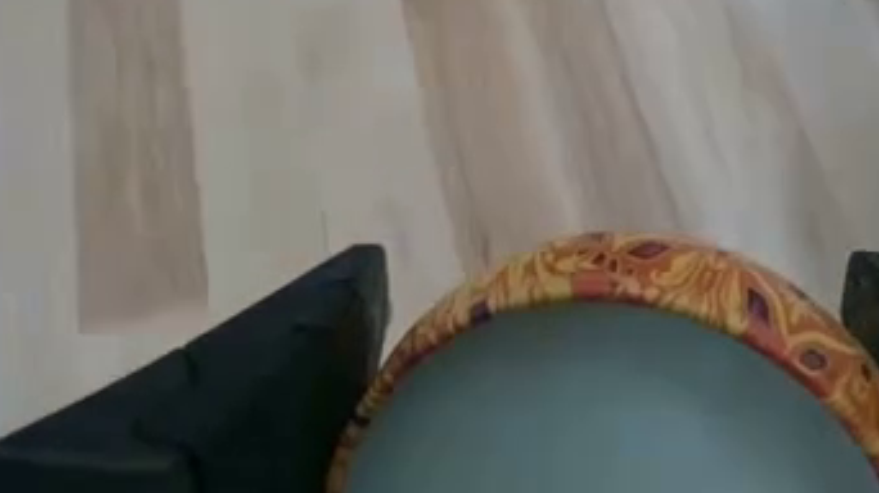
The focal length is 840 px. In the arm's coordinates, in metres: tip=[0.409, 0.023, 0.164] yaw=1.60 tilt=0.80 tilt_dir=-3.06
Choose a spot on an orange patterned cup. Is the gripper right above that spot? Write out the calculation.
Orange patterned cup: pixel (630, 422)
Spot straight below the gripper: (617, 283)
Offset right in the picture ≈ 0.000 m
Offset up in the picture ≈ -0.020 m
Picture right, in the arm's axes = (cos(yaw), sin(yaw)) = (cos(1.60), sin(1.60)) = (-0.029, 1.000)
Picture up, in the arm's axes = (-sin(yaw), cos(yaw)) = (-1.000, -0.029)
Move = offset right × picture right + offset up × picture up = 0.000 × (-0.029, 1.000) + (-0.020) × (-1.000, -0.029) = (0.020, 0.001) m
Goal = tip + move = (0.409, 0.023) + (0.020, 0.001) = (0.429, 0.024) m
Distance to move = √(0.020² + 0.001²) = 0.02002 m
Lined up (within 0.02 m)? 0.02002 ≥ 0.02, so no
